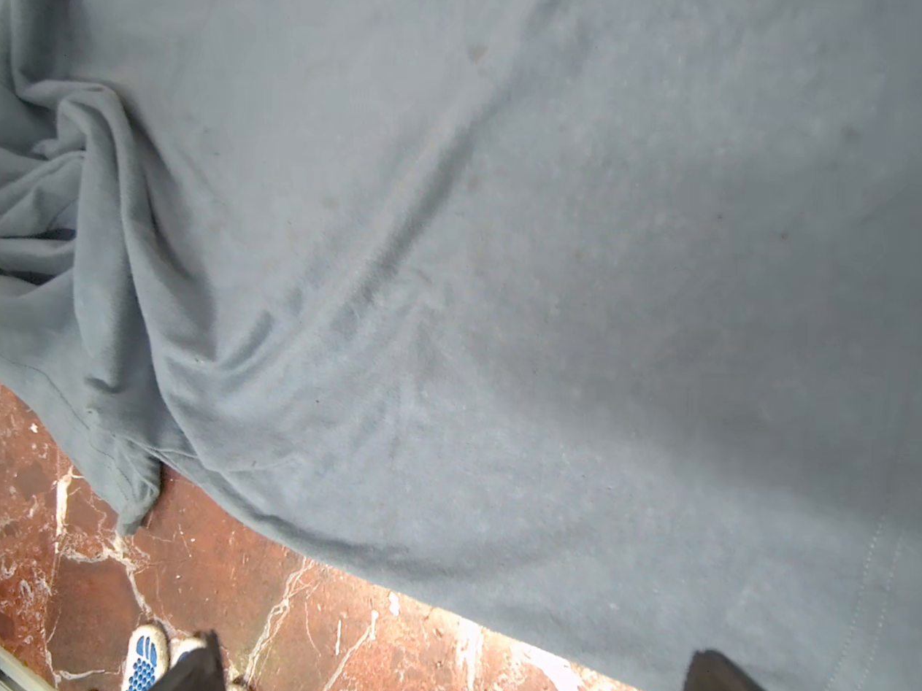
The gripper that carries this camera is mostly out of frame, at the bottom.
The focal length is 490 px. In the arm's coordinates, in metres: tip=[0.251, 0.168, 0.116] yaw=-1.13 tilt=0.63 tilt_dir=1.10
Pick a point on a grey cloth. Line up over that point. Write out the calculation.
Grey cloth: at (546, 263)
Where the gripper would land: (554, 532)
Offset right in the image ≈ -0.002 m
Offset up in the image ≈ 0.098 m
Image right, in the arm's axes = (cos(yaw), sin(yaw)) = (cos(-1.13), sin(-1.13)) = (0.427, -0.904)
Image up, in the arm's axes = (-sin(yaw), cos(yaw)) = (0.904, 0.427)
Move = offset right · image right + offset up · image up = -0.002 · (0.427, -0.904) + 0.098 · (0.904, 0.427) = (0.088, 0.044) m
Target = tip + move = (0.251, 0.168) + (0.088, 0.044) = (0.339, 0.212) m
Distance to move = √(0.088² + 0.044²) = 0.098 m
Lined up before the move (within 0.02 m)? 0.098 ≥ 0.02, so no
